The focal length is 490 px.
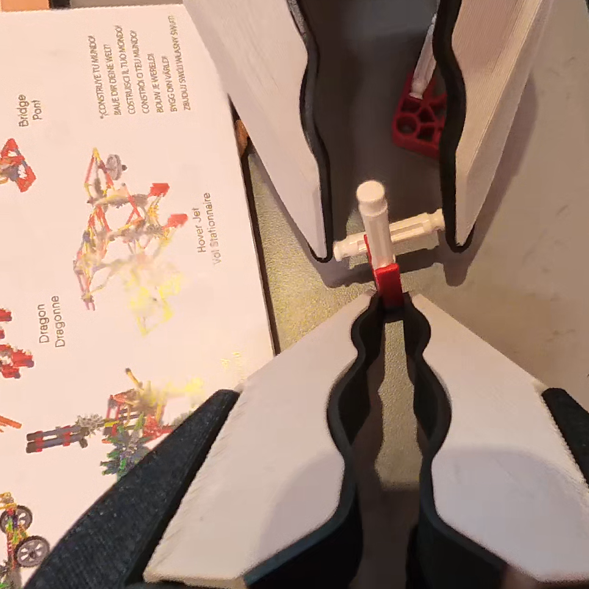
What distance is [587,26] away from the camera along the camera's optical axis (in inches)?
6.63

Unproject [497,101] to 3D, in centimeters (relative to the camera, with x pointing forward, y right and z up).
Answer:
(11.1, 4.9, 4.4)

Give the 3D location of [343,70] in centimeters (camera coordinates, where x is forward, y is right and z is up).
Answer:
(17.5, 2.1, 7.4)

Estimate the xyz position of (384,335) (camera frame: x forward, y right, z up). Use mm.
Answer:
(123, 25, -11)

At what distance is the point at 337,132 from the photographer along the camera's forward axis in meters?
0.169

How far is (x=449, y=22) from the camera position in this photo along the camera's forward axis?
0.109 meters

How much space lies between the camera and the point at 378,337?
0.123 metres

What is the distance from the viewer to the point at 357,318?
4.67 inches

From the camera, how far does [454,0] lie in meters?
0.109

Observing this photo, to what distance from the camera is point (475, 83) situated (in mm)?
110

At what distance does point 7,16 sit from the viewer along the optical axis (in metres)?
0.172

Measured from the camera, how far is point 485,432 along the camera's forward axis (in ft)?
0.256
